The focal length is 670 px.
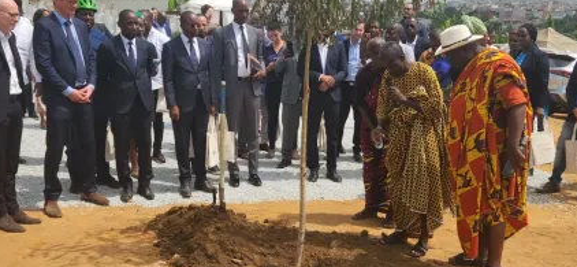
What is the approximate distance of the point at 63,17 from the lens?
6251 millimetres

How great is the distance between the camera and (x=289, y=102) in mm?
8845

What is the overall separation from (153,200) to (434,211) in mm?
3154

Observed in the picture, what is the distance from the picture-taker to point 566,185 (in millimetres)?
8684

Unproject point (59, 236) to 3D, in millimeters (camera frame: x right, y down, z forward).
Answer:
(-1973, 884, 5855)

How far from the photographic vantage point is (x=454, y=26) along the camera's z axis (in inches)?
196

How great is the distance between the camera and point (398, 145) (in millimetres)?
5682

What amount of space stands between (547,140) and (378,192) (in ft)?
7.31

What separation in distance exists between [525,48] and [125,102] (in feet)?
14.9

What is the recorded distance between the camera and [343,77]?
8.10m

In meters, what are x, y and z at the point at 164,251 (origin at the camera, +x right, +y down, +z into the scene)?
(-1.01, 0.96, 5.51)

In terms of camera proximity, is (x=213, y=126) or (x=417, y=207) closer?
(x=417, y=207)

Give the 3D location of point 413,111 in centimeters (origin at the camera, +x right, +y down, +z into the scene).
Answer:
(104, -18, 553)

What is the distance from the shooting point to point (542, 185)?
852 centimetres

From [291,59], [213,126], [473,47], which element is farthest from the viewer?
[291,59]

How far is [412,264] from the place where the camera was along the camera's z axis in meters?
5.33

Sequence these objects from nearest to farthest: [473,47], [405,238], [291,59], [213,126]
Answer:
[473,47]
[405,238]
[213,126]
[291,59]

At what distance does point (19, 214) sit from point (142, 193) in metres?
1.43

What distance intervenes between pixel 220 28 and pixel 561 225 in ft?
14.1

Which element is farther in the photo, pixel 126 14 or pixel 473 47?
pixel 126 14

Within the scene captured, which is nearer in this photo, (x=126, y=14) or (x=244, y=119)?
(x=126, y=14)

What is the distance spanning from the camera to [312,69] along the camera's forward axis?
810cm

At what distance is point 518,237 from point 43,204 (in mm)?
4701
